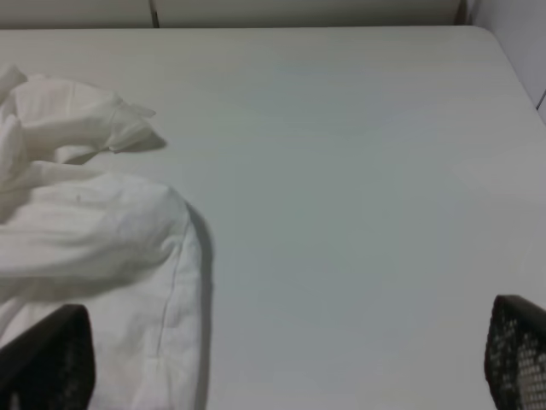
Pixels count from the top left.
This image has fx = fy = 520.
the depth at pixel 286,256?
Approx. 441 millimetres.

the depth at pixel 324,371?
Approx. 376 millimetres.

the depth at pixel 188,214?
Approx. 440 millimetres.

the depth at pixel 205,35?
Approx. 655 millimetres.

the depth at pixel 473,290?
Approx. 423 millimetres.

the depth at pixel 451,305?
Approx. 414 millimetres.

